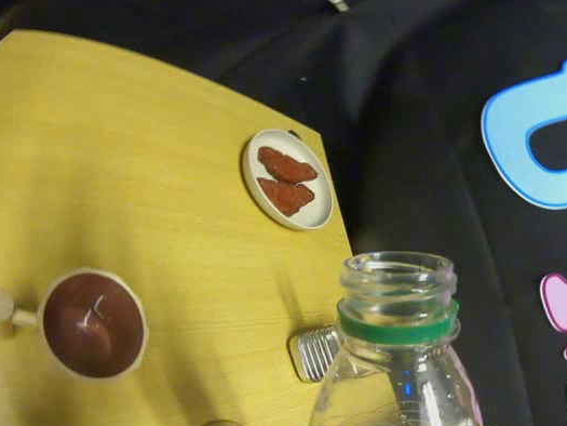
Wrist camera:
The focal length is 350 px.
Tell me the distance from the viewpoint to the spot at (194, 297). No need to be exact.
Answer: 40 centimetres.
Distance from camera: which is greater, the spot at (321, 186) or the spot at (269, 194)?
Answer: The spot at (321, 186).
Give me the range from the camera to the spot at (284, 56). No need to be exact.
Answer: 96 centimetres.
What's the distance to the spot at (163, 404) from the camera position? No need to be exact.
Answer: 28 centimetres.
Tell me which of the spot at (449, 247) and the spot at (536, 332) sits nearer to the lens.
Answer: The spot at (536, 332).
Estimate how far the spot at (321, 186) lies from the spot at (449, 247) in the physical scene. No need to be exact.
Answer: 29 centimetres.
